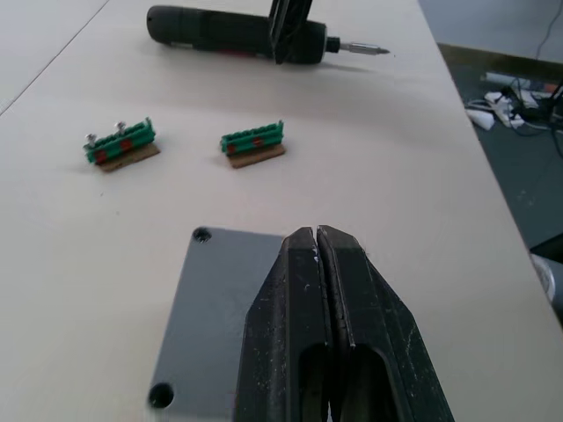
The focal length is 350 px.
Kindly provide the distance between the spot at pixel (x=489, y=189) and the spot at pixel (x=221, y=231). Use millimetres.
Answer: 191 millimetres
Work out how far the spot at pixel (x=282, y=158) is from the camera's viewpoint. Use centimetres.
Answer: 23.7 centimetres
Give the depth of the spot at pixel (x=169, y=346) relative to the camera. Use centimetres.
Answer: 10.7 centimetres
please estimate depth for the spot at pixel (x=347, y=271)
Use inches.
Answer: 2.7 inches
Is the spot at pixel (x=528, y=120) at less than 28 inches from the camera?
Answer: no
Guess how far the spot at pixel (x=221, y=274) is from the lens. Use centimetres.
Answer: 12.3 centimetres
